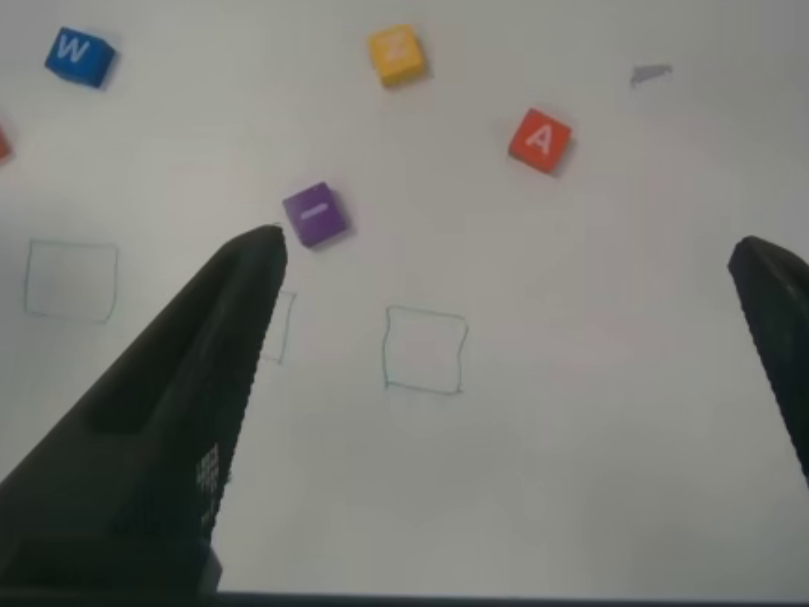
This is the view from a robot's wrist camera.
The breadth of the purple block is about 2.8 cm.
